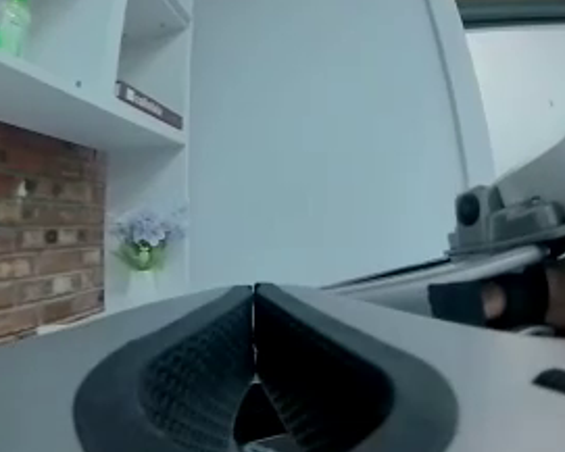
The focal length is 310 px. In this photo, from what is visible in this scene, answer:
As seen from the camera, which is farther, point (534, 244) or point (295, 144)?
point (295, 144)

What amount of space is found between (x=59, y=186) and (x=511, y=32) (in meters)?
1.806

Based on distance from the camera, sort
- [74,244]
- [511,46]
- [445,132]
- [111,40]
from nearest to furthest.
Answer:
[111,40] < [74,244] < [445,132] < [511,46]

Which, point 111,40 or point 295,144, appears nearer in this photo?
point 111,40

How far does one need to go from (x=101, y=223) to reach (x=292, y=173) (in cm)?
59.8

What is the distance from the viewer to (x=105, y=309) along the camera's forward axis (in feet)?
2.527

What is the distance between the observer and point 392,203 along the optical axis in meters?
0.940

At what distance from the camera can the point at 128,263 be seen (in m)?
0.666

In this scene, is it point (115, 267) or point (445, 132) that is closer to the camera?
point (115, 267)

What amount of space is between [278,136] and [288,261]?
40.0cm

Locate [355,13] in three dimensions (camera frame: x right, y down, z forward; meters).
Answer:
(0.274, -0.722, 0.917)

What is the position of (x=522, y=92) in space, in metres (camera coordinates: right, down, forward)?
(1.033, -0.495, 1.086)

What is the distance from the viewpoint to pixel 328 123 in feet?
3.142

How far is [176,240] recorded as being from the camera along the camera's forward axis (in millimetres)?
723

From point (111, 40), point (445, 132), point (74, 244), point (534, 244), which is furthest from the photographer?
point (445, 132)

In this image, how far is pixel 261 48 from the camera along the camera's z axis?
3.218ft

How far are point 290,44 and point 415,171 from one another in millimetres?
599

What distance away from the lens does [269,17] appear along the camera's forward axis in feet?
3.175

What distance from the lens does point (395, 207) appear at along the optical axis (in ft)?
3.084

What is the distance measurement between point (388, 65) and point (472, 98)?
0.292 meters

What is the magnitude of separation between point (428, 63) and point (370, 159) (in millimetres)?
383

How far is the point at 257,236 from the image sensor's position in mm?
1017

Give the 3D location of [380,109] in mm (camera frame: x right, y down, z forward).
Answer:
(317, -356, 928)
